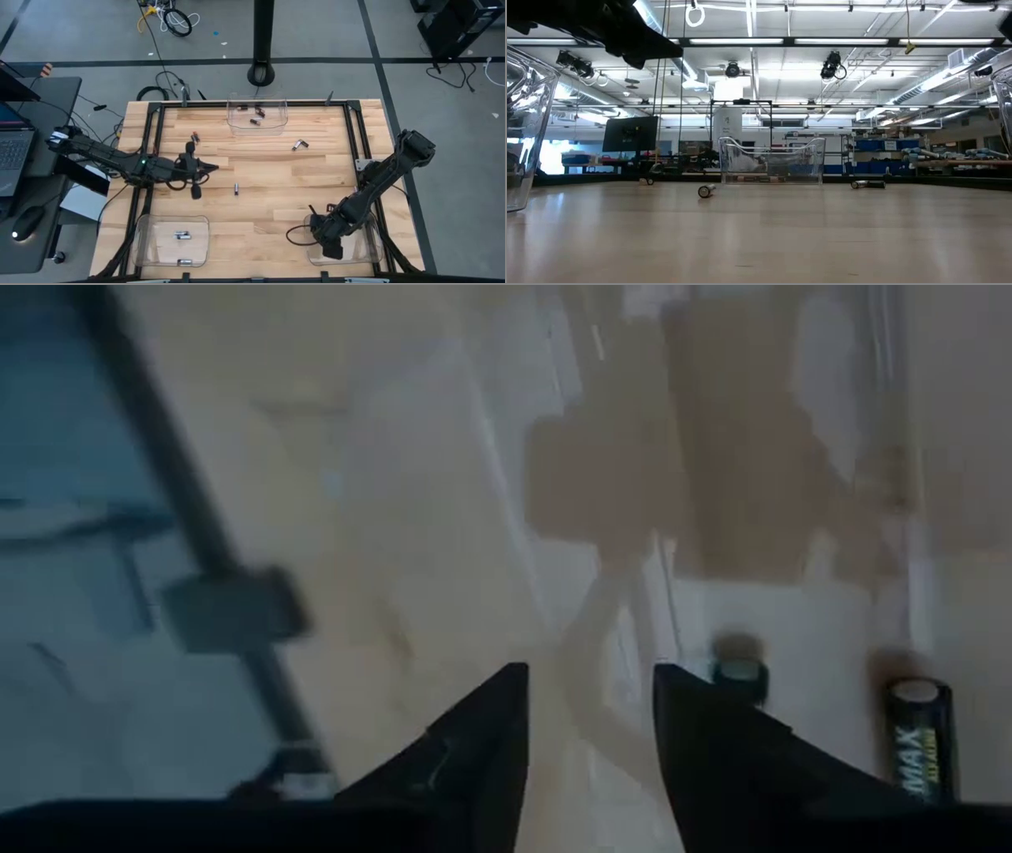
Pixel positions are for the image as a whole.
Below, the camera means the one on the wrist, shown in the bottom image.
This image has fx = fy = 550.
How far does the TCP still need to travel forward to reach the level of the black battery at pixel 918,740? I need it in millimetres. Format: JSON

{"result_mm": 10}

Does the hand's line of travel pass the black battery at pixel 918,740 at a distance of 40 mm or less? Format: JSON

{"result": false}

